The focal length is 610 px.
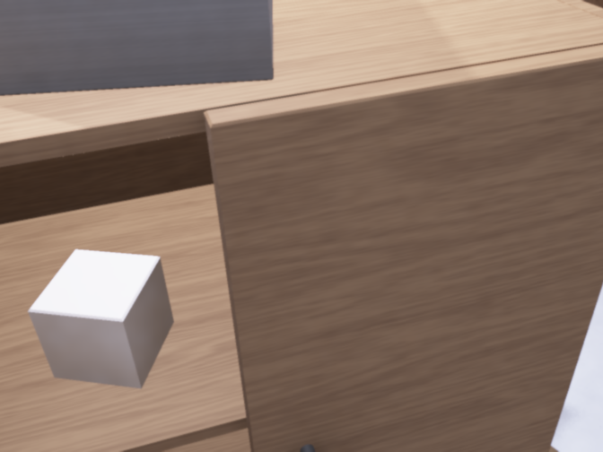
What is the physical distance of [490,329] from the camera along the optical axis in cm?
32.7

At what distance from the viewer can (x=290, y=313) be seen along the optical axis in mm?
276

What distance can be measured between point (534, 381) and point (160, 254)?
0.878 feet

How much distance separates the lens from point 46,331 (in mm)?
332

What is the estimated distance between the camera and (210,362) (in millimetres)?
363

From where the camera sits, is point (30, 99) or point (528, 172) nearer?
point (30, 99)

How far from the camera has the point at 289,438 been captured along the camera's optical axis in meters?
0.33

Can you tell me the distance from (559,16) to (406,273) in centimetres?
14.5

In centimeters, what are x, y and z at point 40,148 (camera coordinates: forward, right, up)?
(21.6, -9.3, 2.8)

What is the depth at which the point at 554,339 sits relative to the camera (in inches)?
13.76

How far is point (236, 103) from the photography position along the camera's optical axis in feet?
0.75

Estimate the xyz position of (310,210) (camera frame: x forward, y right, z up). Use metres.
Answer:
(0.248, 0.003, 0.006)

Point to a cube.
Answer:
[104,317]

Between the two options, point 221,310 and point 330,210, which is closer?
point 330,210

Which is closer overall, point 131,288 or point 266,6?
point 266,6

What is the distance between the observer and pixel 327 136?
0.23 metres

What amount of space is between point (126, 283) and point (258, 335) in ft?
0.33

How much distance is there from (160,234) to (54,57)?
248mm
